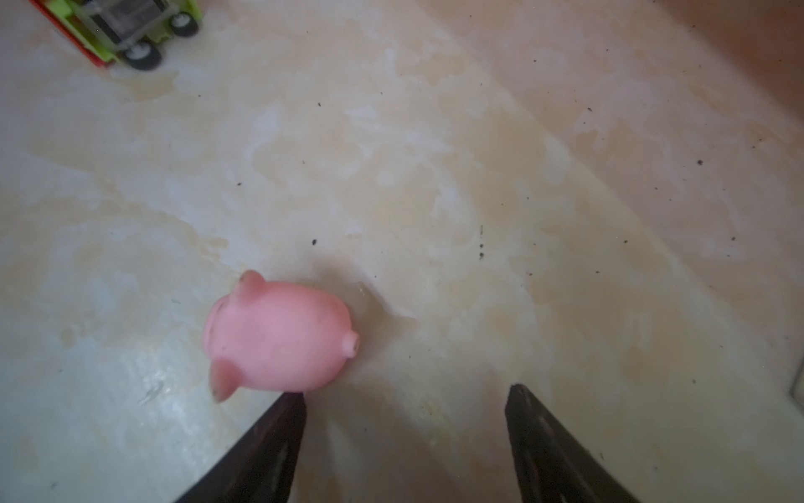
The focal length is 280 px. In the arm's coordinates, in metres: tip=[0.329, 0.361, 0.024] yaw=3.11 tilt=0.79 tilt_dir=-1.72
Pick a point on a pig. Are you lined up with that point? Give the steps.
Pig: pixel (278, 335)
Going straight down, the gripper lands at: (402, 397)
Error right in the image ≈ -0.039 m
Error up in the image ≈ 0.019 m
Image right, in the arm's axes = (cos(yaw), sin(yaw)) = (cos(3.11), sin(3.11)) = (-1.000, 0.032)
Image up, in the arm's axes = (-sin(yaw), cos(yaw)) = (-0.032, -1.000)
Move = error right × image right + error up × image up = -0.039 × (-1.000, 0.032) + 0.019 × (-0.032, -1.000) = (0.038, -0.020) m
Goal = tip + move = (0.329, 0.361) + (0.038, -0.020) = (0.367, 0.341) m
Length of the move = √(0.038² + (-0.020)²) = 0.043 m
Lined up (within 0.02 m)? 0.043 ≥ 0.02, so no
